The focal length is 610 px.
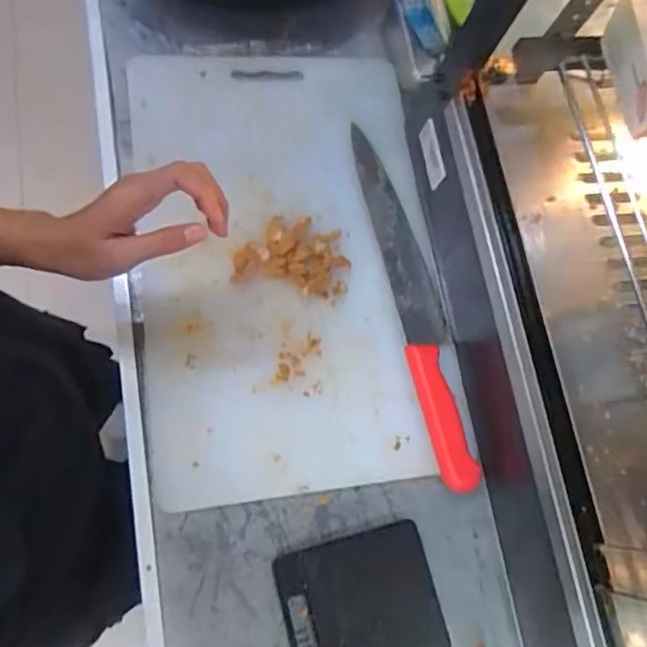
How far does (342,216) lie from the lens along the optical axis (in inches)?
23.32

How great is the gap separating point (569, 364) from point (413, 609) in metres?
0.302

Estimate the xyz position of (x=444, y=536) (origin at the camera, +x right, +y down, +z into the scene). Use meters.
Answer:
(0.104, 0.184, 0.536)

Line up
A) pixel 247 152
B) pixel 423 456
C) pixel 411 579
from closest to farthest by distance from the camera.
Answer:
pixel 411 579
pixel 423 456
pixel 247 152

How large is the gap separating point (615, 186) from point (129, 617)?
2.347 ft

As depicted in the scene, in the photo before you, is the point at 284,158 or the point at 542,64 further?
the point at 284,158

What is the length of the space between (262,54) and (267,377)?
340 millimetres

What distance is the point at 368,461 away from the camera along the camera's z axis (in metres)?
0.535

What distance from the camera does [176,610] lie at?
47.8cm

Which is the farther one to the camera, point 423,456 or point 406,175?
point 406,175

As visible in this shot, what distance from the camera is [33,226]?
1.286ft

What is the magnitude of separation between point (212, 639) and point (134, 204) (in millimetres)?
338

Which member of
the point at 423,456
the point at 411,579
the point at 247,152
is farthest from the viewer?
the point at 247,152

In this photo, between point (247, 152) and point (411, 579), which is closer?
point (411, 579)

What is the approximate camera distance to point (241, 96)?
617mm

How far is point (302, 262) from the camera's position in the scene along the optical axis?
55.9 cm

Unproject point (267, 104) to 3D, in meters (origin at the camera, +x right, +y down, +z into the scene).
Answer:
(-0.058, -0.227, 0.624)

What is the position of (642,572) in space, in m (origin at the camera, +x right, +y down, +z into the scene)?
(0.237, 0.185, 0.466)

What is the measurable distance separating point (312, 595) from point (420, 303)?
0.886 feet

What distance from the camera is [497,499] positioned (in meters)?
0.571

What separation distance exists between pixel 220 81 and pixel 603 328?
1.495 feet

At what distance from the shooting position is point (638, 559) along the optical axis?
0.466m

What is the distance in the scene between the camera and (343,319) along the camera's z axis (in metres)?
0.558
